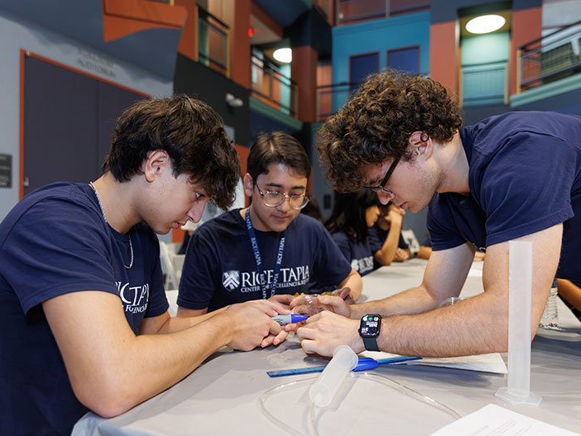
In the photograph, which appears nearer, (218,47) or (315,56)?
(218,47)

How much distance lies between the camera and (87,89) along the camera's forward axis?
421cm

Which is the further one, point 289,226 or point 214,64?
point 214,64

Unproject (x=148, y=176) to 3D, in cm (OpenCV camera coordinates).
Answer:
(-37, -11, 106)

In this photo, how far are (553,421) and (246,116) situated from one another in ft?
24.3

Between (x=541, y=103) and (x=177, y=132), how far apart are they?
8446 mm

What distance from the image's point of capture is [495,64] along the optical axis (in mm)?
9890

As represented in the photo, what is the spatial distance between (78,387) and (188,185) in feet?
1.77

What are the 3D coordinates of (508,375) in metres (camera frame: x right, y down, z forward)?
(0.46, 0.33, 0.84)

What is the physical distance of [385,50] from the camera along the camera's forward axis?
35.8 ft

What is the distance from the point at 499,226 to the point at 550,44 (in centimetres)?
875

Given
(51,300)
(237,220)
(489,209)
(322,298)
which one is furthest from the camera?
(237,220)

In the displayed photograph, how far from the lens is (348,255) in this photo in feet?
10.2

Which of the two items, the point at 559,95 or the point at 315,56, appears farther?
the point at 315,56

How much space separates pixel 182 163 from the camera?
107cm

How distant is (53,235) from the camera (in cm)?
83

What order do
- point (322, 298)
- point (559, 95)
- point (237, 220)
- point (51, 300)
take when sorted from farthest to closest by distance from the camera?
1. point (559, 95)
2. point (237, 220)
3. point (322, 298)
4. point (51, 300)

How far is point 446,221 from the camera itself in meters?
1.49

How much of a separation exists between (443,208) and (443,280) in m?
0.28

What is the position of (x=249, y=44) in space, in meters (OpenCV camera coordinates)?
(-0.81, -3.44, 7.98)

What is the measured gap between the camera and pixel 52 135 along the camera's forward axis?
3875 mm

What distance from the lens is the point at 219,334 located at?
103 cm

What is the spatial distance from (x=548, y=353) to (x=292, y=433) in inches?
33.9
